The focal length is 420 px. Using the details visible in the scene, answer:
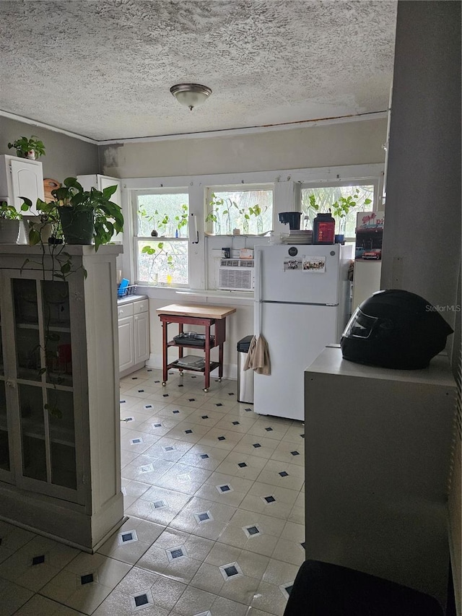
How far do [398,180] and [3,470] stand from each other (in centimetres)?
255

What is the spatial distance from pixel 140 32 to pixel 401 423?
240 centimetres

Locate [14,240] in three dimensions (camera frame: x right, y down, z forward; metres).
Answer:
(-1.12, -0.35, 2.15)

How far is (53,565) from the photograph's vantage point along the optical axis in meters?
2.01

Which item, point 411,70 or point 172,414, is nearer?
point 411,70

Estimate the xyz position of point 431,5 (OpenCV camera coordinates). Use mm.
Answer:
(776, -1171, 1609)

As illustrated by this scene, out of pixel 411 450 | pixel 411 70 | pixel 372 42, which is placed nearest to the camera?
pixel 411 450

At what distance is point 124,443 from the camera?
10.7ft

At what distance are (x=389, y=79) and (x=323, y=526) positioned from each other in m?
2.96

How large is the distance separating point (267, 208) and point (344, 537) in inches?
142

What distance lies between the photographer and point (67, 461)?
86.2 inches

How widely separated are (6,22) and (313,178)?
279 centimetres

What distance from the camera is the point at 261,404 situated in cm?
376

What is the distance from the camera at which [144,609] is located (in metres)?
1.76

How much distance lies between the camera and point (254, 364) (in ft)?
12.1

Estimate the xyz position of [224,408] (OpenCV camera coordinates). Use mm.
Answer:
(-58, 956, 3959)

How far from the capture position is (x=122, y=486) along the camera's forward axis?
106 inches

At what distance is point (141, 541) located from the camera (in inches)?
86.0

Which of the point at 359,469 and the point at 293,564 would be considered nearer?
the point at 359,469

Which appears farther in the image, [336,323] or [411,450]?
[336,323]

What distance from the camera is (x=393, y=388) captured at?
1.26m

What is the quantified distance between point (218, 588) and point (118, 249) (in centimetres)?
169

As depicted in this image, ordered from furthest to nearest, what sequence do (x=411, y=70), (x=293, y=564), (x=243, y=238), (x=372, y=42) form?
1. (x=243, y=238)
2. (x=372, y=42)
3. (x=293, y=564)
4. (x=411, y=70)
